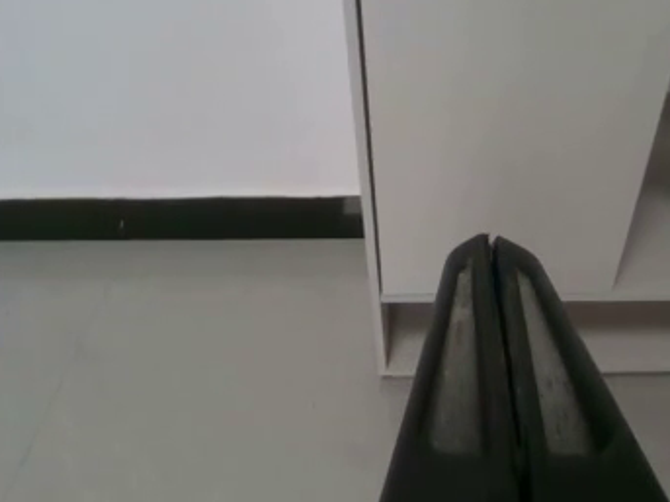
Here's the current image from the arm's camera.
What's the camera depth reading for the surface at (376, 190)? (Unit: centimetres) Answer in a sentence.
Seen from the camera, the surface at (376, 190) lies at a depth of 54.3 cm.
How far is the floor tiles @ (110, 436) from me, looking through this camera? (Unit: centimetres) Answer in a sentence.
The floor tiles @ (110, 436) have a depth from the camera of 72.9 cm.
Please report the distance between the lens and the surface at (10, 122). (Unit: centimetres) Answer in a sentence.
The surface at (10, 122) lies at roughly 86.3 cm from the camera.
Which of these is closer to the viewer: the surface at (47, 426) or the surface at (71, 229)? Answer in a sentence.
Of the two, the surface at (47, 426) and the surface at (71, 229), the one nearest the camera is the surface at (47, 426).
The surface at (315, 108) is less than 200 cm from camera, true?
Yes
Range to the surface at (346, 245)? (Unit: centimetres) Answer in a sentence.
The surface at (346, 245) sits 90.3 cm from the camera.
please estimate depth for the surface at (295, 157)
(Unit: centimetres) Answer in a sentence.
The image puts the surface at (295, 157) at a depth of 84.8 cm.
